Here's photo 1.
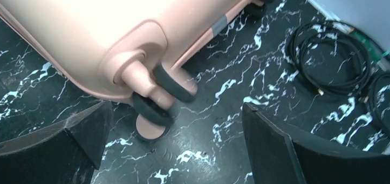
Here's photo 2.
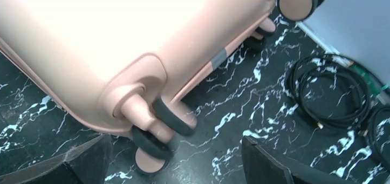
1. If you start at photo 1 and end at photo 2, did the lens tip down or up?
up
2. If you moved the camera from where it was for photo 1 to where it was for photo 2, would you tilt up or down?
up
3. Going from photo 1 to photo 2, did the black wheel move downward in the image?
yes
